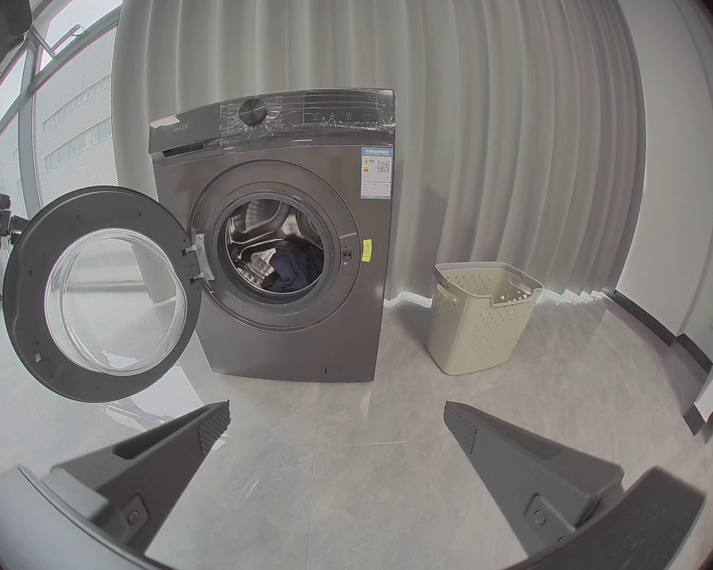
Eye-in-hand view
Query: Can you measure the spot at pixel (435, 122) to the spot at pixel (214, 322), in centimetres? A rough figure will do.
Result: Roughly 122 cm
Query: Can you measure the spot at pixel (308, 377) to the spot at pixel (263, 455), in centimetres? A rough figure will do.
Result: Roughly 29 cm
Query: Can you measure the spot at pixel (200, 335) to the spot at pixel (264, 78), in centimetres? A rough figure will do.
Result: Roughly 103 cm
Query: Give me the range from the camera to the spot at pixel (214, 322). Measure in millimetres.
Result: Roughly 622 mm
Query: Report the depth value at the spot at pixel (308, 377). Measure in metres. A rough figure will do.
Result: Roughly 0.74 m
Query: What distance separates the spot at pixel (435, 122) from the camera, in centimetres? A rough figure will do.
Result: Roughly 91 cm
